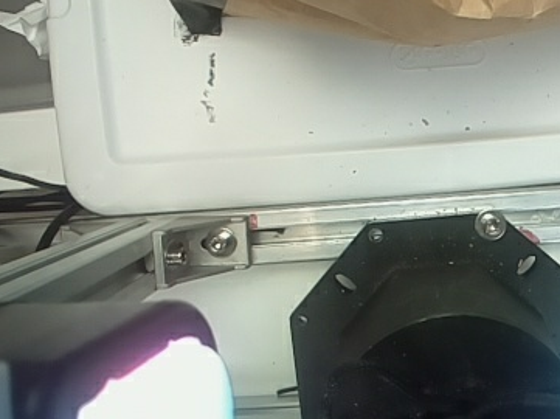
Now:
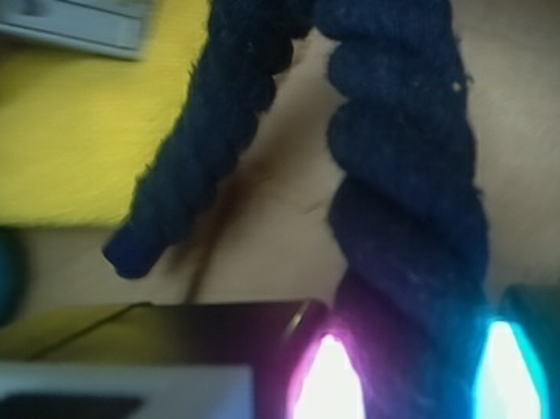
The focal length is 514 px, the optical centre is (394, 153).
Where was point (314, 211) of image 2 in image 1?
out of view
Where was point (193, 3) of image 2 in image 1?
out of view
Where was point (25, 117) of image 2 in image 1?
out of view
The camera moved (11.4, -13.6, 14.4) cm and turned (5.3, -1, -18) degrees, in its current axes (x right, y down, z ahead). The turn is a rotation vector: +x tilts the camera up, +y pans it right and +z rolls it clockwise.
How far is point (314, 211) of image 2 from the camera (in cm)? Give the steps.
Same point in image 1: out of view, so can't triangulate
Depth by eye ≈ 14.9 cm
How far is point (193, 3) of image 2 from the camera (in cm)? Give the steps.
Same point in image 1: out of view, so can't triangulate
Depth by eye ≈ 13.6 cm
